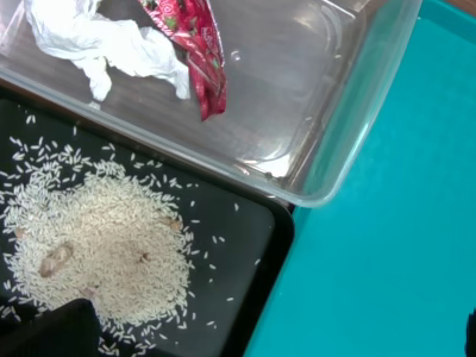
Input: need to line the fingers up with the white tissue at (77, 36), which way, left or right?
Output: I'm going with left.
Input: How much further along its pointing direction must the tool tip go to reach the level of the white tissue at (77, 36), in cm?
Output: About 21.0 cm.
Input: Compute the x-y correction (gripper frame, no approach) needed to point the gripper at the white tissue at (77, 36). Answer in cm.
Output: Move 14.3 cm to the left and 4.8 cm up.
